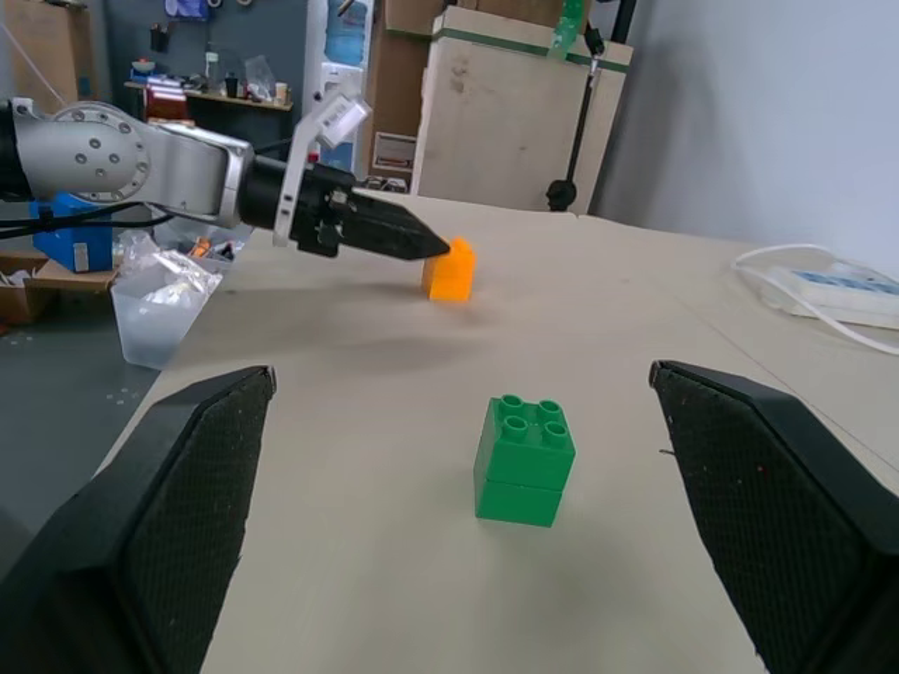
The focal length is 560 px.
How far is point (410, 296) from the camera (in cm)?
41.3
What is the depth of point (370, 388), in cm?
29.3
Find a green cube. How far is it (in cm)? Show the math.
Position in the image: (521, 462)
Endpoints: (515, 522), (532, 404)
Span in pixels = sqrt((532 - 515)**2 + (522 - 404)**2) = 119 px
True span ~ 4.8 cm
Distance from the camera = focal length * true span / span in pixels = 560 * 4.8 / 119 = 22.6 cm
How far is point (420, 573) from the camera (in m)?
0.191
